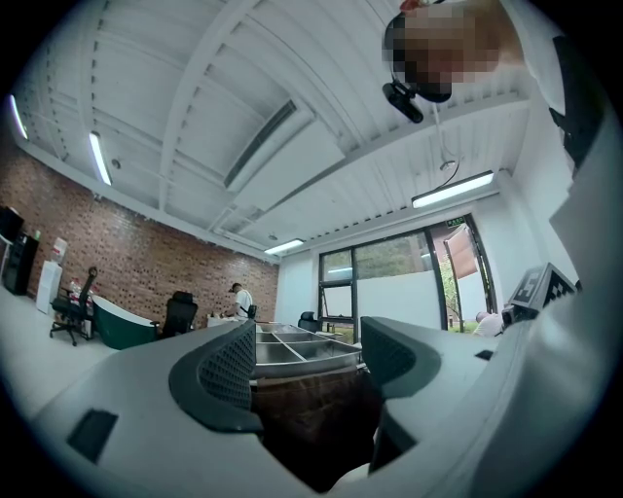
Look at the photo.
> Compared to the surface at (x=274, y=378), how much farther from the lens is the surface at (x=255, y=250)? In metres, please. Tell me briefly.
The extra depth of the surface at (x=255, y=250) over the surface at (x=274, y=378) is 3.95 m.
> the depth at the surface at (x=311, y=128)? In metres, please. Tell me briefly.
In this image, the depth of the surface at (x=311, y=128) is roughly 1.10 m.
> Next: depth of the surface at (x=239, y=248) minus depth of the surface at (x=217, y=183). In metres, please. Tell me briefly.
With the surface at (x=217, y=183) set to zero depth, the surface at (x=239, y=248) sits at 1.78 m.
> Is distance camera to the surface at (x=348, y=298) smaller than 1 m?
no
